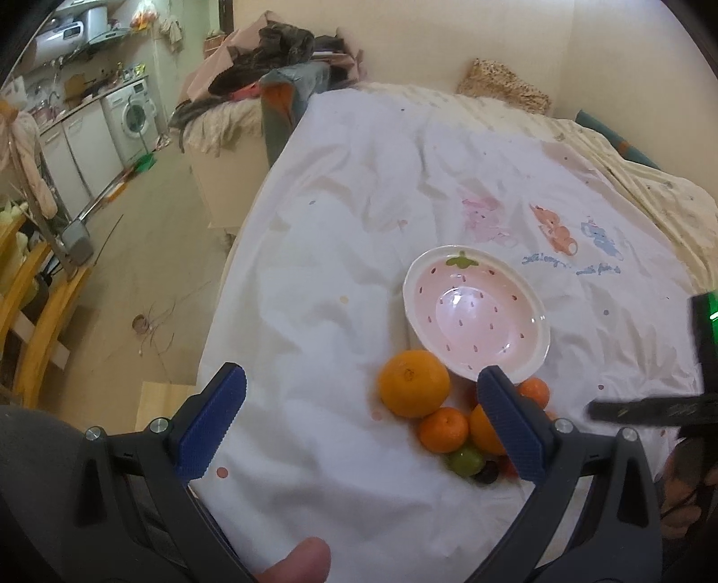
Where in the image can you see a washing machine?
(133, 114)

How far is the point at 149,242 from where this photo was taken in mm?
1081

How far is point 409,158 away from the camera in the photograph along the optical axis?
0.524m

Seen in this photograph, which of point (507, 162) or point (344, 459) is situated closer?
point (344, 459)

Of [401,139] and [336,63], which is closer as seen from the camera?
[401,139]

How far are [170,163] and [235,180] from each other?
1.532 m

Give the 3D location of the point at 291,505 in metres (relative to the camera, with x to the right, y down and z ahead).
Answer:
(-0.053, 0.169, 0.162)

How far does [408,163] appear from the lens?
0.512 meters

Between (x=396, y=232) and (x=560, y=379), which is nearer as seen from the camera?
(x=560, y=379)

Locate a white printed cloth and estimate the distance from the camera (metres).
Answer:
[340,250], 0.341 metres

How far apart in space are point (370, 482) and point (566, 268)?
1.401ft

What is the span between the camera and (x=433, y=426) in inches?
8.28

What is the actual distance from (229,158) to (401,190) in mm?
575

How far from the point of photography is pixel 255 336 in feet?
0.883

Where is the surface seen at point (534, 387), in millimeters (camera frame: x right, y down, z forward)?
(176, 101, 228)

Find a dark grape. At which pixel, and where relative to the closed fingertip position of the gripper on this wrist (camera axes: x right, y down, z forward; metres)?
(486, 472), offset (0.113, 0.131, 0.057)

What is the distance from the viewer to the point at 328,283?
1.000ft

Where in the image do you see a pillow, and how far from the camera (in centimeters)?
[502,83], 113.2 centimeters

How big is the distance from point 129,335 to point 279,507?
3.314 feet

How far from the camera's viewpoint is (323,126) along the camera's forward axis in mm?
461

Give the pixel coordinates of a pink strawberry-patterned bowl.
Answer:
[471,314]

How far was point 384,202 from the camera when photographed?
0.428 m

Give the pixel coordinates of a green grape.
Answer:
(466, 459)
